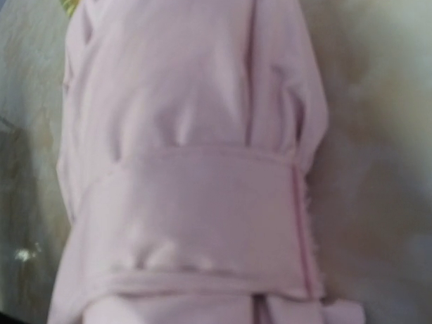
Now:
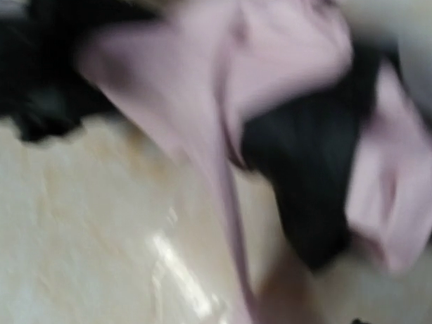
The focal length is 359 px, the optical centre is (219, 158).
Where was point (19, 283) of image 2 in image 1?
out of view
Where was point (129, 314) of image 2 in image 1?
out of view
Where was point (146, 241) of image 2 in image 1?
out of view
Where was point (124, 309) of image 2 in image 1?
out of view
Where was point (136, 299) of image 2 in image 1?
out of view
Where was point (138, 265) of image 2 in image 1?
out of view
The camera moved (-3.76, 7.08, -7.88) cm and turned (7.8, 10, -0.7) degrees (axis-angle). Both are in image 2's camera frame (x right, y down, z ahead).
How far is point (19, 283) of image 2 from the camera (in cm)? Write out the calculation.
Same point in image 1: out of view, so can't triangulate
Depth ≈ 24.6 cm
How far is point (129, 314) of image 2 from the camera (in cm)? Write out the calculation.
Same point in image 1: out of view, so can't triangulate
Depth ≈ 18.5 cm
